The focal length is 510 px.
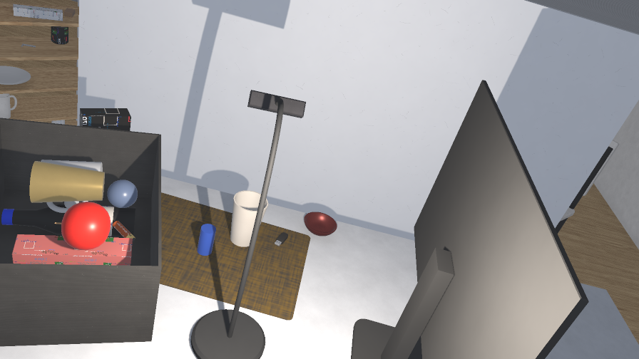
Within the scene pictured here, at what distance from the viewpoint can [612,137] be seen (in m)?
1.500

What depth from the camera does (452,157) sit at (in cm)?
96.5

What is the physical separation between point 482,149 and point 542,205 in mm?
251

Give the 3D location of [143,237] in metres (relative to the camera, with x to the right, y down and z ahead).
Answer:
(-0.362, 0.120, 1.052)

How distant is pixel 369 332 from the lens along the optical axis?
3.251ft

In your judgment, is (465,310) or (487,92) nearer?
(465,310)

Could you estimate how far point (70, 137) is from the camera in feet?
3.386

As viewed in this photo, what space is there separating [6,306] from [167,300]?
26.6 centimetres

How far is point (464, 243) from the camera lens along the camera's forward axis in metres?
0.763

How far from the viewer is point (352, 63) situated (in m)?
1.431

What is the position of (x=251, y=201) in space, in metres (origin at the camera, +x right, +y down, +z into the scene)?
(-0.149, 0.048, 1.117)

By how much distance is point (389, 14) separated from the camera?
1.356 metres

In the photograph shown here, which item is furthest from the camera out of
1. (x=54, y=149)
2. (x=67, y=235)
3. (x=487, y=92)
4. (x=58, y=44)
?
(x=58, y=44)

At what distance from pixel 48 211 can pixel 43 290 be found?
0.900ft

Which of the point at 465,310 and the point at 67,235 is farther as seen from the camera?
the point at 67,235

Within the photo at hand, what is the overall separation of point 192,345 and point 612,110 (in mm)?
1299

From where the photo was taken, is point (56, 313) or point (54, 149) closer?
point (56, 313)

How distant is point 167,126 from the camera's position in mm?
1571

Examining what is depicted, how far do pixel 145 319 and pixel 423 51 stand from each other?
99.5 cm

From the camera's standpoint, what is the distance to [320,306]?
1027 mm

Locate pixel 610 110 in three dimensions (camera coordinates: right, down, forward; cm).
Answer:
(83.1, -19.6, 145.8)

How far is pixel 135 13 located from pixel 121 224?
68.5 centimetres

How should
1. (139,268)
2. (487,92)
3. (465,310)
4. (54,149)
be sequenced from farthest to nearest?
(54,149), (487,92), (139,268), (465,310)
